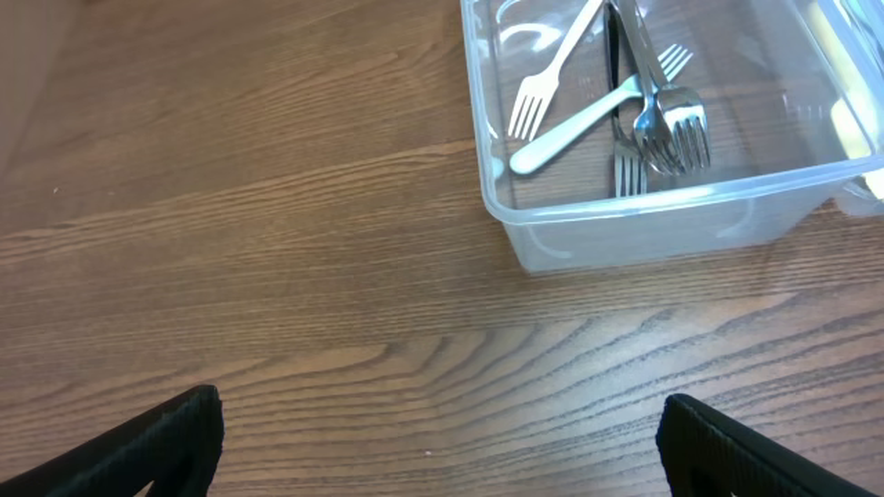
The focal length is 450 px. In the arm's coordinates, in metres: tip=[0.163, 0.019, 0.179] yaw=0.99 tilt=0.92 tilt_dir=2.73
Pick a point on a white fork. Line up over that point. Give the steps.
White fork: at (539, 87)
Where the gripper would land: (513, 444)
Offset right in the image ≈ 0.037 m
Offset up in the image ≈ 0.250 m
Image right, in the arm's axes = (cos(yaw), sin(yaw)) = (cos(0.99), sin(0.99)) = (0.549, 0.836)
Image up, in the arm's axes = (-sin(yaw), cos(yaw)) = (-0.836, 0.549)
Move = offset right × image right + offset up × image up = 0.037 × (0.549, 0.836) + 0.250 × (-0.836, 0.549) = (-0.189, 0.168) m
New position = tip + move = (0.163, 0.019) + (-0.189, 0.168) = (-0.026, 0.187) m
Distance to move = √((-0.189)² + 0.168²) = 0.253 m
Already lined up (within 0.02 m)? 0.253 ≥ 0.02, so no
